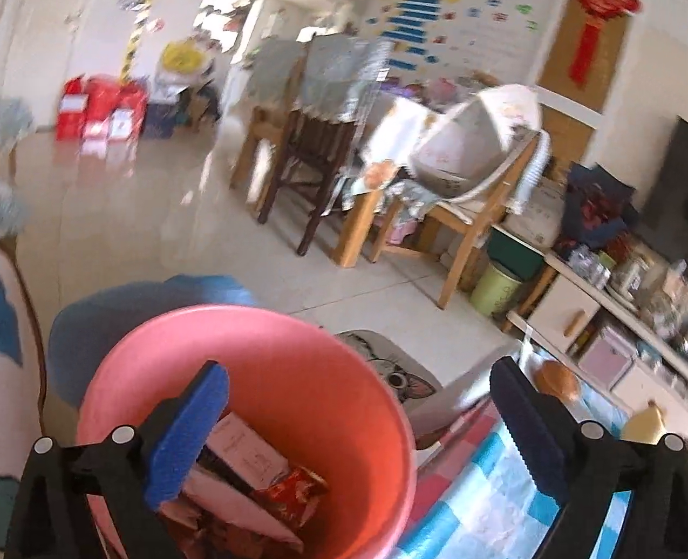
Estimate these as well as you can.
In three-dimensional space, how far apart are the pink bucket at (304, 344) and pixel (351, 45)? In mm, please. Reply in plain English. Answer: It comes to 1133 millimeters.
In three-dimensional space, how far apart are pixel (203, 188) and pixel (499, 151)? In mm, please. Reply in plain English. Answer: It comes to 1515 millimeters.
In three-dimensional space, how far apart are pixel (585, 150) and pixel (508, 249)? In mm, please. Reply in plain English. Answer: It comes to 682 millimeters.
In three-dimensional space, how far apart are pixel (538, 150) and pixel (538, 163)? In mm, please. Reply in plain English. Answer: It comes to 99 millimeters.
